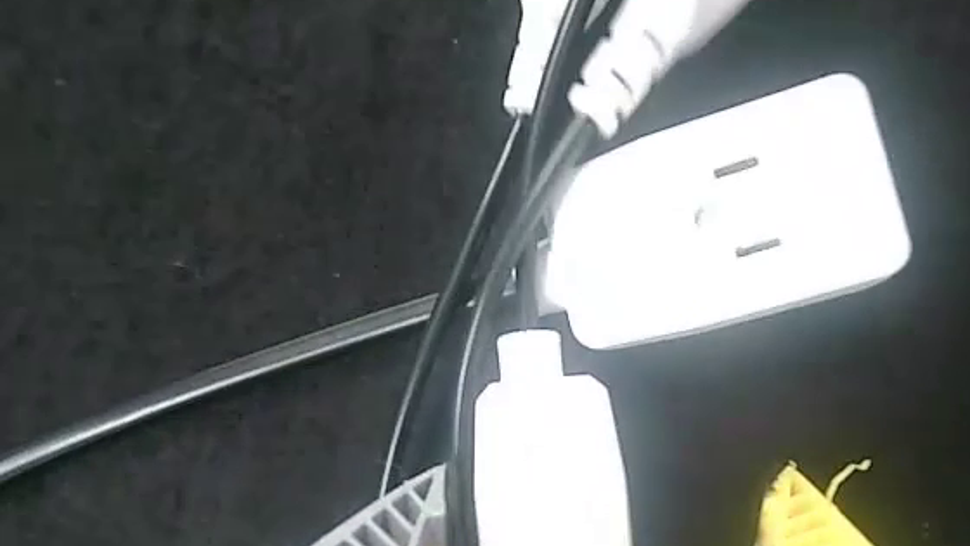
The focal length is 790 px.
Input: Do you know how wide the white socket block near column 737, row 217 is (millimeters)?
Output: Approximately 29 millimeters.
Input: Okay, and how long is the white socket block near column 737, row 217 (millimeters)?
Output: around 50 millimeters
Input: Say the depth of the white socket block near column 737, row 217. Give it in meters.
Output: It's 0.11 meters away.
